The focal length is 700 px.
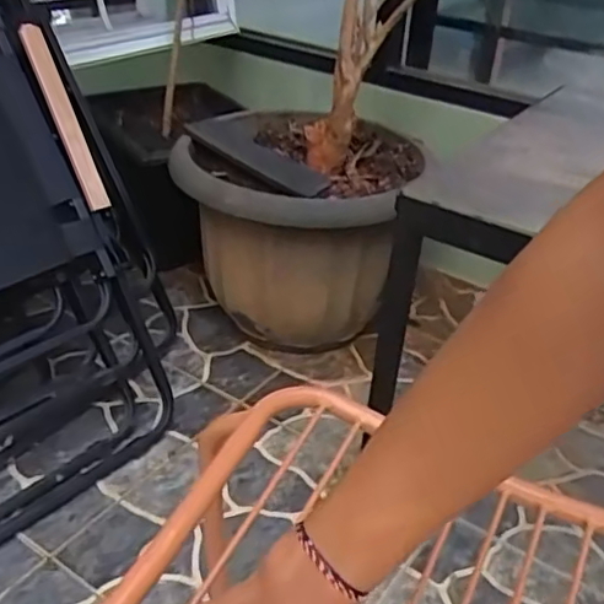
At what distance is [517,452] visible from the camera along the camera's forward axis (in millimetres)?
335

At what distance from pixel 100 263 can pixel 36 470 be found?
336mm

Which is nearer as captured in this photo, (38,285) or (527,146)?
(527,146)

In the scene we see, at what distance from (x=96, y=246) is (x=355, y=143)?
0.63 meters

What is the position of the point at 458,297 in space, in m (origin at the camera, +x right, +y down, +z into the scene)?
(0.363, -0.010, 1.602)

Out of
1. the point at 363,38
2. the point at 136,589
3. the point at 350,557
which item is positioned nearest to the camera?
the point at 350,557

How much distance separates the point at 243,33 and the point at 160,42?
0.975ft

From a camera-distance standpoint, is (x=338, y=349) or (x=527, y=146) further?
(x=338, y=349)

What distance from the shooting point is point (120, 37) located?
1.48m

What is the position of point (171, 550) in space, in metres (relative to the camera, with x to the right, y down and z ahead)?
(-0.087, 0.166, 0.471)

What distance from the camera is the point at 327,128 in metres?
1.29

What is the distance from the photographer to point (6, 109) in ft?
3.43

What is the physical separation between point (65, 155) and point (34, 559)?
22.94 inches

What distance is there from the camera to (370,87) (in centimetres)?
150.9

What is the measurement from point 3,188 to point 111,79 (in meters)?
0.57

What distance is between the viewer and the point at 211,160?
127.5 cm

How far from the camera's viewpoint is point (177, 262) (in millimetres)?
1599

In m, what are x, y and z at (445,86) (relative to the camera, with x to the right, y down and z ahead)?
(0.354, -0.533, 1.708)

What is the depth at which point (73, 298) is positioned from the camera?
1160 mm

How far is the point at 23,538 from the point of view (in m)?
0.99

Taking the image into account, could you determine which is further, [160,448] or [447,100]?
[447,100]

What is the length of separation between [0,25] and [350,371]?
812 mm

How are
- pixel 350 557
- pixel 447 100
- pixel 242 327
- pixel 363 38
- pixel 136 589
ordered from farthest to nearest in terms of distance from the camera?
pixel 447 100
pixel 242 327
pixel 363 38
pixel 136 589
pixel 350 557
